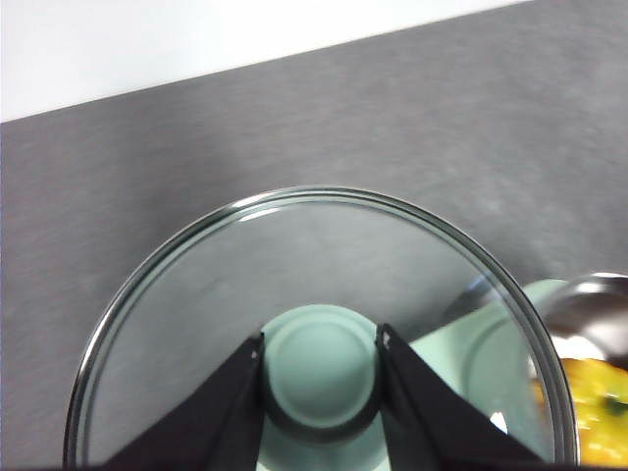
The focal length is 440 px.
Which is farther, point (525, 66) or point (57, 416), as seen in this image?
point (525, 66)

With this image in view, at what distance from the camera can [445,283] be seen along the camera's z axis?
0.402 meters

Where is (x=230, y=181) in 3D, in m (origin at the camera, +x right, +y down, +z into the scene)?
(-0.095, -0.057, 0.463)

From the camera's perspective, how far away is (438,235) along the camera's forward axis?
0.560 ft

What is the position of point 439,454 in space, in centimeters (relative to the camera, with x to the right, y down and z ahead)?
(1.8, 3.3, 6.8)

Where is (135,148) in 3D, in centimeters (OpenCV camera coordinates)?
(-19.2, -9.0, 46.3)

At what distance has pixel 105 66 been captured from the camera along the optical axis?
0.447 m

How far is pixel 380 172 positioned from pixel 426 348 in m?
0.205

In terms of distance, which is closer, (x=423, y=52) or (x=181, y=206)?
(x=181, y=206)

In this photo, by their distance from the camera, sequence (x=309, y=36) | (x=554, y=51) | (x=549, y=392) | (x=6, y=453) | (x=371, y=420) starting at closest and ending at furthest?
(x=371, y=420) < (x=549, y=392) < (x=6, y=453) < (x=309, y=36) < (x=554, y=51)

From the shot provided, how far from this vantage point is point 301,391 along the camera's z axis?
0.101 m

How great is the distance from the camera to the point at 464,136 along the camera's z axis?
53.3cm

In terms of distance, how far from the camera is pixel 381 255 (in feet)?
1.335

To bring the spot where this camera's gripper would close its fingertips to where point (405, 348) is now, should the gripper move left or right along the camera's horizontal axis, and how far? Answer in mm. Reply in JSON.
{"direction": "right", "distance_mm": 18}

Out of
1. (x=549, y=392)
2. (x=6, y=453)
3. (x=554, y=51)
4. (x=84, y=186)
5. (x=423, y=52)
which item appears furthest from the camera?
(x=554, y=51)

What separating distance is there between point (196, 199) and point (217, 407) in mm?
386

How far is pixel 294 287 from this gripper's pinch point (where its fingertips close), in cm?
24.4

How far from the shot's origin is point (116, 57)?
443 mm

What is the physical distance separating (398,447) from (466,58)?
601 millimetres

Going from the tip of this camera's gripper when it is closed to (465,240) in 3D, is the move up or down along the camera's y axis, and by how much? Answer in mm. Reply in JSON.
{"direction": "up", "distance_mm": 28}

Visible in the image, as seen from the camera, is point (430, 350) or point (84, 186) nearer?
point (430, 350)

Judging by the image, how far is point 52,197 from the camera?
0.425 m

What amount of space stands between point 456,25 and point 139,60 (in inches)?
16.68

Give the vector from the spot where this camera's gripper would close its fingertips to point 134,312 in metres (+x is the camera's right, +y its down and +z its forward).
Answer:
(-0.064, -0.004, 0.028)

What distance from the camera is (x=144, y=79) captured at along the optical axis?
19.09 inches

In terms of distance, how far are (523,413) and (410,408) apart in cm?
20.2

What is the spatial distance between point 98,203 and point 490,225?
1.312ft
